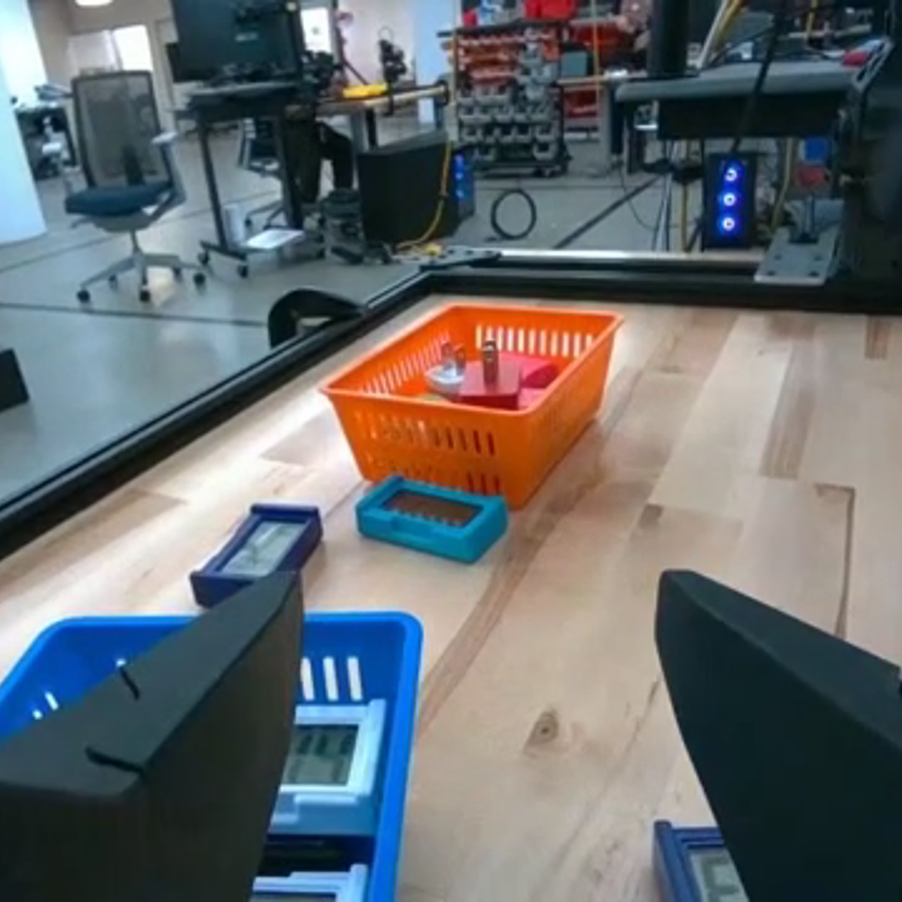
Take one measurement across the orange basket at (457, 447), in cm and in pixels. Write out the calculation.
Actual size ~ 13.4 cm
Edge pixels: (347, 370), (591, 415)
Size in the image = sqrt((591 - 347)**2 + (415 - 370)**2) = 248 px
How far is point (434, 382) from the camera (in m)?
0.434
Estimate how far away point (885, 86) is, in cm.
51.1
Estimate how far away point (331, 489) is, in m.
0.431
